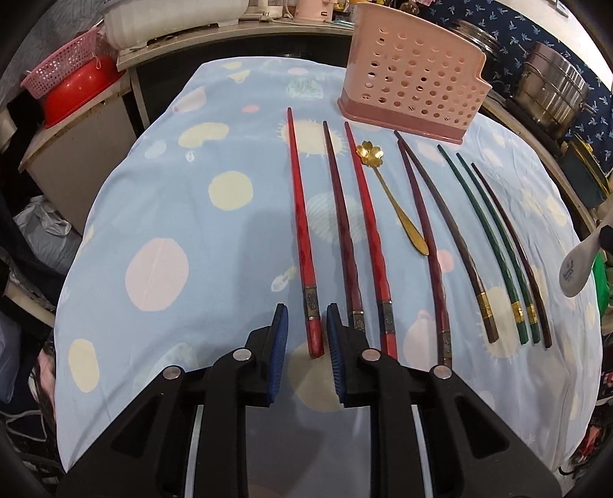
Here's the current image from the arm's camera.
Estimate the distance that separates the dotted blue tabletop at <161, 214> and the spotted tablecloth at <172, 199>.

0.015m

How far back from the lens is the spotted tablecloth at <172, 199>?
[A] 0.068m
[B] 0.150m

[B] 0.150m

Find the distance between the dotted blue tabletop at <161, 214> and the camera.
[A] 0.143m
[B] 0.035m
[C] 0.017m
[D] 0.070m

[A] 0.143m

Does point <495, 209> or point <271, 250> sit farther from the camera?
[A] point <495, 209>
[B] point <271, 250>

[A] point <495, 209>

